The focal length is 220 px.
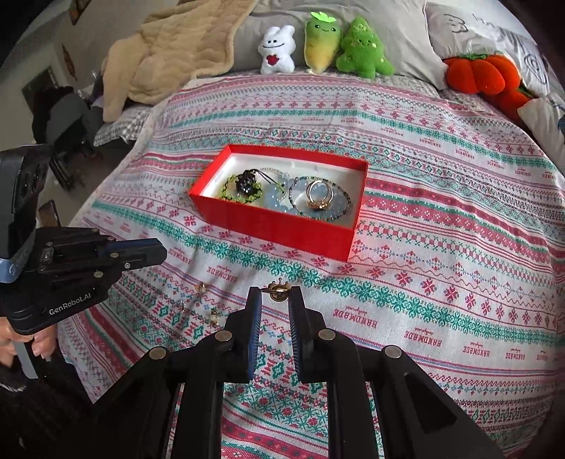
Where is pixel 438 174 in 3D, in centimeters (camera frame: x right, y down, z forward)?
(23.7, -9.3, 24.3)

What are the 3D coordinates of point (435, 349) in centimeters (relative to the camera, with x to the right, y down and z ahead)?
(14.4, 10.1, 13.8)

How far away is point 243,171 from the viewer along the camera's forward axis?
0.260 m

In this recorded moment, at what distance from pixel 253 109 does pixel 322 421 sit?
51.6 centimetres

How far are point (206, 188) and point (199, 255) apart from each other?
81 mm

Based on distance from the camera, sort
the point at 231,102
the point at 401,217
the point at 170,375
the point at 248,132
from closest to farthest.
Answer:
the point at 170,375 < the point at 401,217 < the point at 248,132 < the point at 231,102

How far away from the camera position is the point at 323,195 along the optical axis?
0.710ft

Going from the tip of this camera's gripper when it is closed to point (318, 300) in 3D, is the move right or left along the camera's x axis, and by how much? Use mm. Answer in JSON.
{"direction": "right", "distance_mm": 37}

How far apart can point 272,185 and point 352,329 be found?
16.3 cm

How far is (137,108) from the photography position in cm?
77.9

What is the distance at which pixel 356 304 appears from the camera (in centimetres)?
17.9

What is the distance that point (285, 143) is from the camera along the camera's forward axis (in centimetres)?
31.5

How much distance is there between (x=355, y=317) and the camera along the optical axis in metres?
0.174

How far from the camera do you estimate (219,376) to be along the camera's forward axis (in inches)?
2.27

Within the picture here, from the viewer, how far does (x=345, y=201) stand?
8.02 inches

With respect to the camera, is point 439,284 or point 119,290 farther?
point 119,290

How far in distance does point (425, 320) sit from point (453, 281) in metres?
0.052

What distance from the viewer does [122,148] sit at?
81.9cm

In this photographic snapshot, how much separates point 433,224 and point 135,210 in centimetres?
42.4

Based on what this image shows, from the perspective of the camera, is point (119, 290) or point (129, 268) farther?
point (119, 290)

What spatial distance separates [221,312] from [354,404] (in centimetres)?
18.0

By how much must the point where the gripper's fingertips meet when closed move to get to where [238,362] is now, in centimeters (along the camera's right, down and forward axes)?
(-1.4, 0.5, -6.5)

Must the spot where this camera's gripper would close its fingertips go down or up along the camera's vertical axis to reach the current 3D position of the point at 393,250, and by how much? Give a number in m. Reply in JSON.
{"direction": "up", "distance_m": 0.023}

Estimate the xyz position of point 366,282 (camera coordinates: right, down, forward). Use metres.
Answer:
(0.080, 0.040, 0.181)

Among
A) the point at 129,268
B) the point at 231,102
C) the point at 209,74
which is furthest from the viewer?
the point at 209,74

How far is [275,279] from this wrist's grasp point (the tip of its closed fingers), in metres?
0.079
